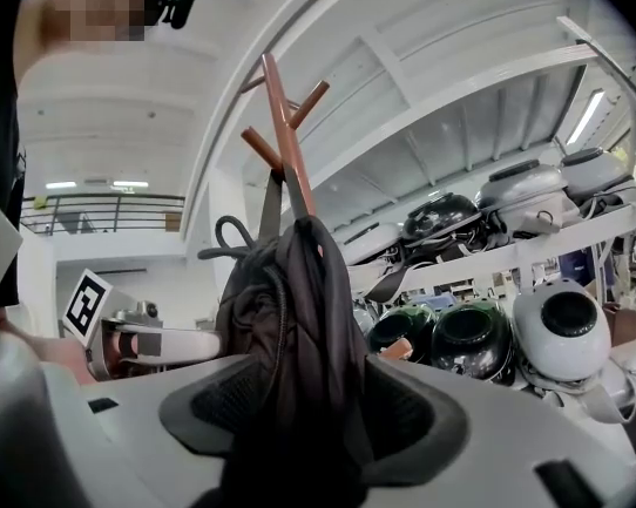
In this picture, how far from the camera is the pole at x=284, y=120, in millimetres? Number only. 271
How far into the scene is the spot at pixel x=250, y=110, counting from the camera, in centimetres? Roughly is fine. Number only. 100
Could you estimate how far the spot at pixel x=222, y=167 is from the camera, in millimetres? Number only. 1426
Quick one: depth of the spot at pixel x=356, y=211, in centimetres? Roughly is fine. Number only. 113
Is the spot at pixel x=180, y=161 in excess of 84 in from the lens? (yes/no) yes
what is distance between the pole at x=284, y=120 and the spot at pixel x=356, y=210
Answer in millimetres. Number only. 902
